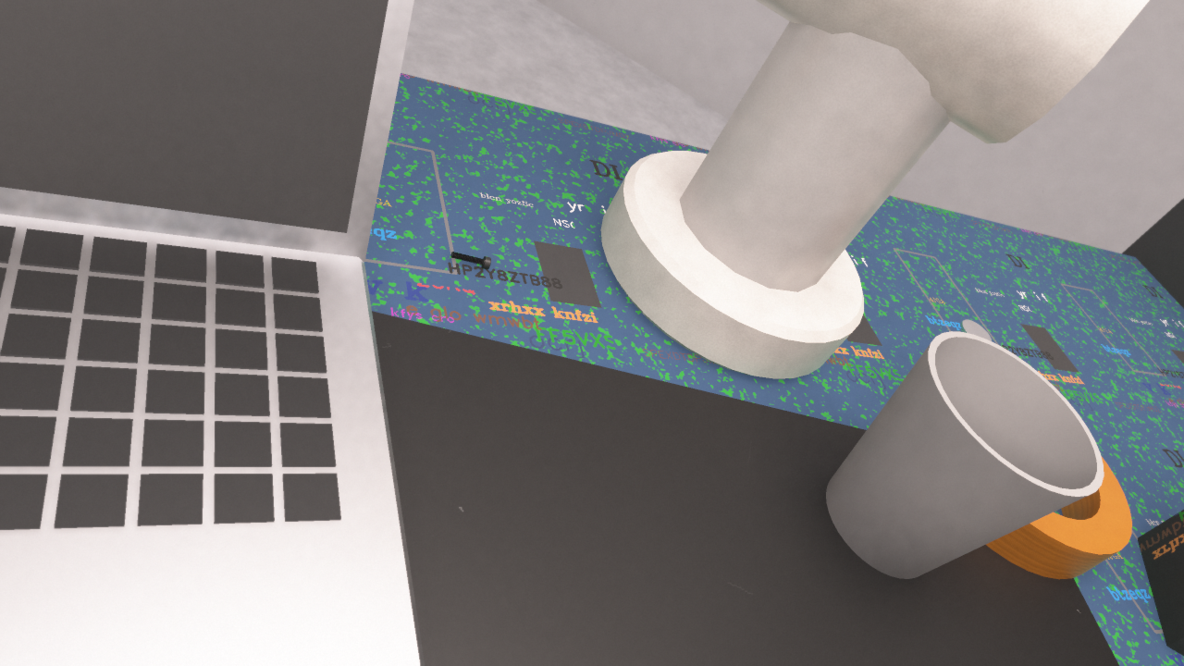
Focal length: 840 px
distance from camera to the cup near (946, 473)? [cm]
30.7 cm
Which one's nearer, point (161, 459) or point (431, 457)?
point (161, 459)
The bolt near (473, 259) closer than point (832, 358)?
yes
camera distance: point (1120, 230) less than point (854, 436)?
no
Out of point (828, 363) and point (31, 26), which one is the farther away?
point (828, 363)
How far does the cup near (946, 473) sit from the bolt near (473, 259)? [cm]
21.3 cm
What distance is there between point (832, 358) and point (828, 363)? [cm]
0.7 cm
